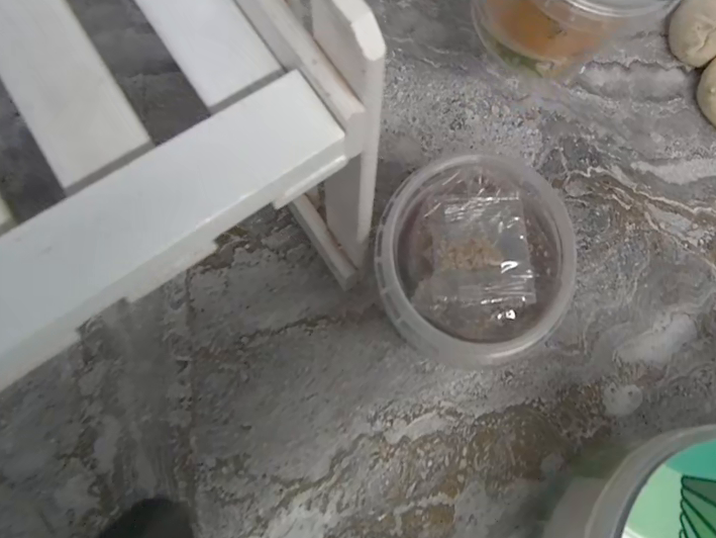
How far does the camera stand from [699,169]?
0.985 feet

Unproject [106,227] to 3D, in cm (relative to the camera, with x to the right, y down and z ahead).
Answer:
(-4.7, -0.9, 14.7)

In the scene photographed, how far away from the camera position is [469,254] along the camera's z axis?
0.750 ft

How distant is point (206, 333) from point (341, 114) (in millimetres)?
155

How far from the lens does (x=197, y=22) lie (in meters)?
0.168

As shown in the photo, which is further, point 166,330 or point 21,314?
point 166,330

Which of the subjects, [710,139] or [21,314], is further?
[710,139]

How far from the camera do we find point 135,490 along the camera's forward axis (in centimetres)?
27.4

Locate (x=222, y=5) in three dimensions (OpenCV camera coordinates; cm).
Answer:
(-3.2, -6.1, 16.9)

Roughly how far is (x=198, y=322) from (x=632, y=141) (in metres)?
0.205

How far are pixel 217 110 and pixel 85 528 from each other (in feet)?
0.545

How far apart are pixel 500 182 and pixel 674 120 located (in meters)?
0.133

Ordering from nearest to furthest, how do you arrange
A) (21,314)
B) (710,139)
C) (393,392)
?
(21,314) < (393,392) < (710,139)

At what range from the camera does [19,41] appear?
0.550ft

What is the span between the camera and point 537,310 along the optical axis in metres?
0.222

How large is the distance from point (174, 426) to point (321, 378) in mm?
53

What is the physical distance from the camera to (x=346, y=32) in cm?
13.3

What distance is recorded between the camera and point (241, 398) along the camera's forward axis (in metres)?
0.280

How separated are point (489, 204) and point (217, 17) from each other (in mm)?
108

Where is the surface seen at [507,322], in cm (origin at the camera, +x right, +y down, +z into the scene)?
(5.0, 1.5, 22.2)

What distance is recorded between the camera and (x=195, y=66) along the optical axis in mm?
166

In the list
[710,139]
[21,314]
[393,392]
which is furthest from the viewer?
[710,139]
